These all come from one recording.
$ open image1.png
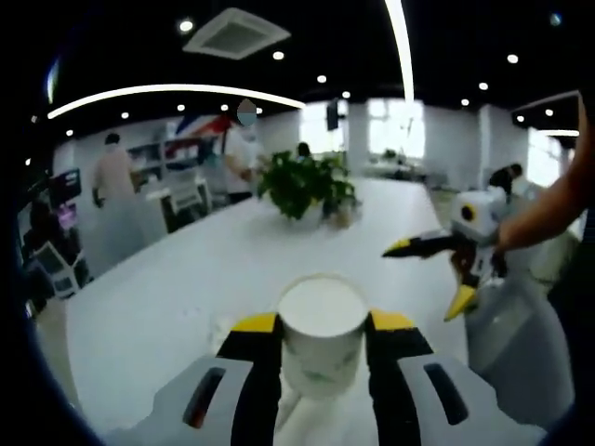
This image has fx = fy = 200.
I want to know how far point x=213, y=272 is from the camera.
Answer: 53.8 centimeters.
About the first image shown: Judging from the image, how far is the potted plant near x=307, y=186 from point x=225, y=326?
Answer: 52.8 centimeters.
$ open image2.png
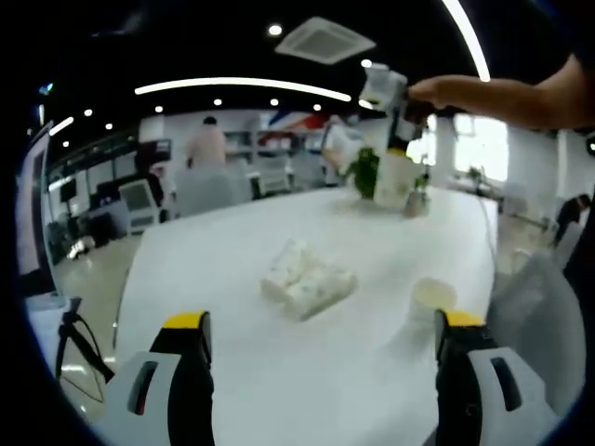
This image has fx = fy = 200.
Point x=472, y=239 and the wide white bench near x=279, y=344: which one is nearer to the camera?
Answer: The wide white bench near x=279, y=344.
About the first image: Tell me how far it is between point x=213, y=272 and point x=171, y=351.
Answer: 29.9 centimeters.
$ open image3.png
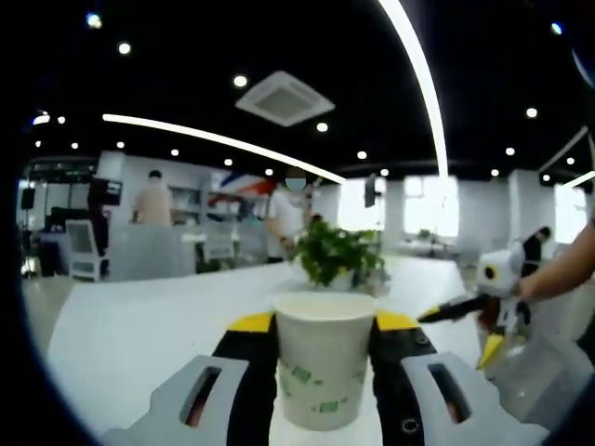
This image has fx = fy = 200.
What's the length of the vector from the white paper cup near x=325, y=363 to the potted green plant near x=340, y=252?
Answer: 63.8 centimeters.
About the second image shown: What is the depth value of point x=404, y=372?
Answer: 20.5 centimeters.
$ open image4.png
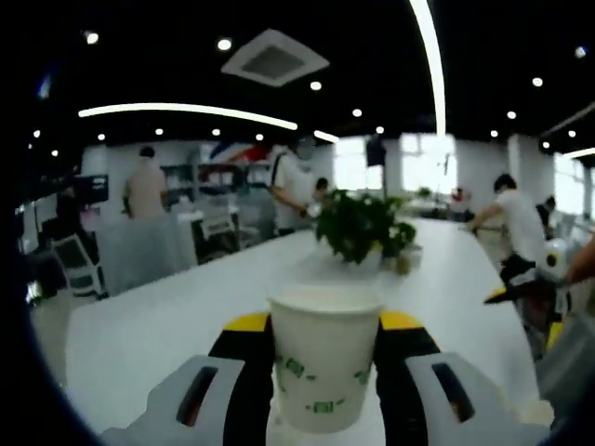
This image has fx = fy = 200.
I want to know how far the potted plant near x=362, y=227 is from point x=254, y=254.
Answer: 58.5 centimeters.
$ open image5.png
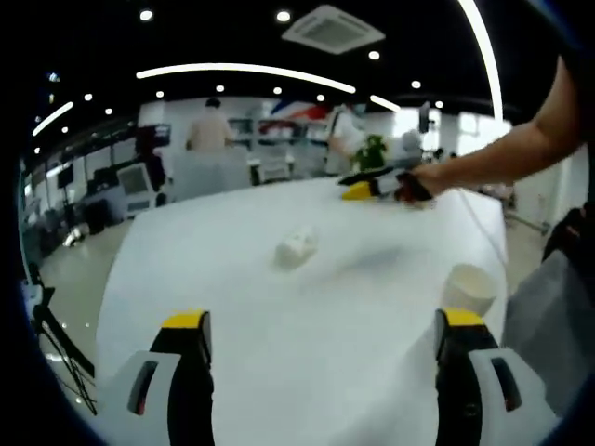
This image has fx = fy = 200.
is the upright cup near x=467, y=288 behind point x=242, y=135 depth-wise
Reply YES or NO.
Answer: NO.
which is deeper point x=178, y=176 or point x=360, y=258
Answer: Point x=178, y=176.
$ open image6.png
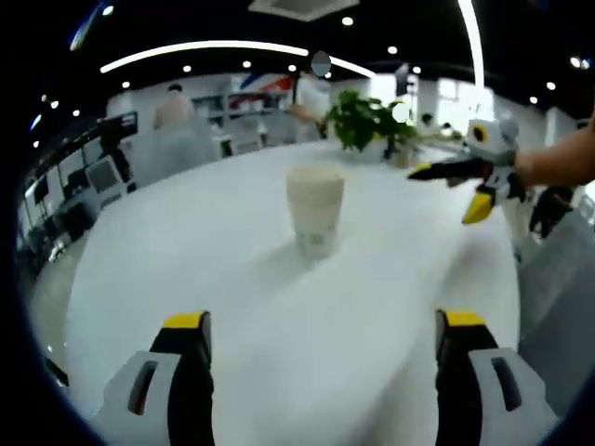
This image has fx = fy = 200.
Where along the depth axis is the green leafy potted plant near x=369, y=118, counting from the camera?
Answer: 61.2 centimeters.
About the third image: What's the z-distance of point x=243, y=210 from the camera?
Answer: 506.5 centimeters.
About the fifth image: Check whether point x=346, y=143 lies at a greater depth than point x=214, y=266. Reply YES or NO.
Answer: YES.
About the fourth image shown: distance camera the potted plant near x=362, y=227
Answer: 59.1 centimeters.
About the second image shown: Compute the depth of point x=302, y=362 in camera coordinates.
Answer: 23.7 centimeters.
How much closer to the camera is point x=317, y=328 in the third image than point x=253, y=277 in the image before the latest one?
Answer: 27.9 centimeters.
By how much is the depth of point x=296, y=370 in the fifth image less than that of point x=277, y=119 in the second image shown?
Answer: 490.7 centimeters.
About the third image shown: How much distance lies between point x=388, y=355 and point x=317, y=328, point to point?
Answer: 3.2 centimeters.
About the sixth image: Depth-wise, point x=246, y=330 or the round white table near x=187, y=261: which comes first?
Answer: Point x=246, y=330.
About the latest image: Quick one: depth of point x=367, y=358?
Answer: 15.1 centimeters.
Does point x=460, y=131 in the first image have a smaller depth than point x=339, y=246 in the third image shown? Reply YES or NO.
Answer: NO.
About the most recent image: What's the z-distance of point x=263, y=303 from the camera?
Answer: 20.6 centimeters.
